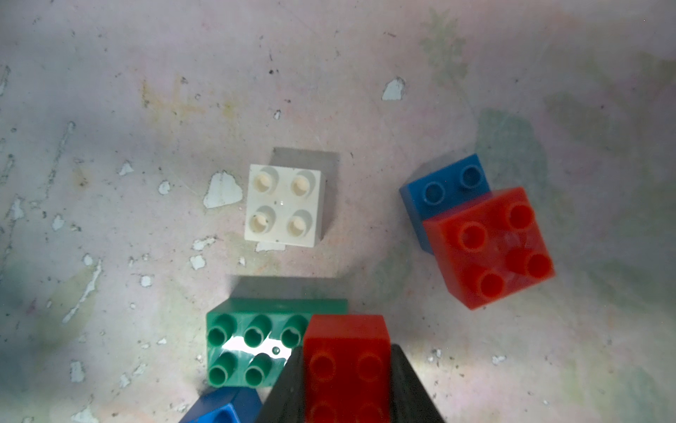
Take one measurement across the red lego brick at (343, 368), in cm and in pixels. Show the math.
Real size ≈ 3.0 cm
Opposite edges: (304, 368), (389, 368)
Apparent size = 389 − 304 = 85 px
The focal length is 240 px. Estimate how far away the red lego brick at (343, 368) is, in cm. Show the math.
Depth = focal length × real size ÷ apparent size = 240 × 3.0 ÷ 85 = 8.5 cm
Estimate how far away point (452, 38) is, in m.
0.12
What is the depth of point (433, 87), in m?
0.12
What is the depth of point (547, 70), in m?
0.12
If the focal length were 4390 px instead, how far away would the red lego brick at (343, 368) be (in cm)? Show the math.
Depth = focal length × real size ÷ apparent size = 4390 × 3.0 ÷ 85 = 154.9 cm
